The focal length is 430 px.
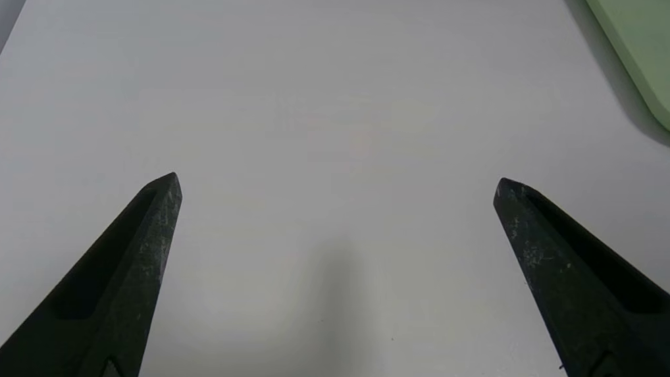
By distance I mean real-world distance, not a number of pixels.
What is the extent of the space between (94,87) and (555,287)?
0.296m

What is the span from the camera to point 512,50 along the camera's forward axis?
291 millimetres

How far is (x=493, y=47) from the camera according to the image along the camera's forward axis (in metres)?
0.293

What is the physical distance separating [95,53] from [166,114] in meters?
0.089

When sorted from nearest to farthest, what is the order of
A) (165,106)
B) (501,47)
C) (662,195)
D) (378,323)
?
(378,323) < (662,195) < (165,106) < (501,47)

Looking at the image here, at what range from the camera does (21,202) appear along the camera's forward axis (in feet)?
0.767

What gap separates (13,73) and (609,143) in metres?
0.393

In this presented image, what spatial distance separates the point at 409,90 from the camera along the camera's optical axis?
0.899ft

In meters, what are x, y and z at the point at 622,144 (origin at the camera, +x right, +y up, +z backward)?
(0.162, 0.025, -0.250)

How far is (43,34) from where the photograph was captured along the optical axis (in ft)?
1.023

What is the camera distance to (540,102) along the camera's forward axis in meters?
0.267

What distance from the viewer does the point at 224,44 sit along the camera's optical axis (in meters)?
0.301

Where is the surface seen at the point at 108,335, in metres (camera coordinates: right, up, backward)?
(-0.040, -0.026, -0.072)

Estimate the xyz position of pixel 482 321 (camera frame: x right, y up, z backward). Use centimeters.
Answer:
(6.8, -6.2, -19.8)

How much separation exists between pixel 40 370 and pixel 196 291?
149mm

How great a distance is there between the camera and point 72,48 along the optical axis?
0.994 feet

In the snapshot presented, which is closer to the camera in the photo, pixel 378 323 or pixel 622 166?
pixel 378 323

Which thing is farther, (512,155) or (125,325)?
(512,155)

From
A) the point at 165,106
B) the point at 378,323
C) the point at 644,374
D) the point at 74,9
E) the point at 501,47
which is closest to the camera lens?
the point at 644,374

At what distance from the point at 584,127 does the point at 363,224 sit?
0.144 m

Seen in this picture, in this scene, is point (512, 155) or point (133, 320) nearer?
point (133, 320)

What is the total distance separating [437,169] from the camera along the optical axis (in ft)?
0.796

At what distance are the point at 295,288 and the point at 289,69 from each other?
15.2 centimetres
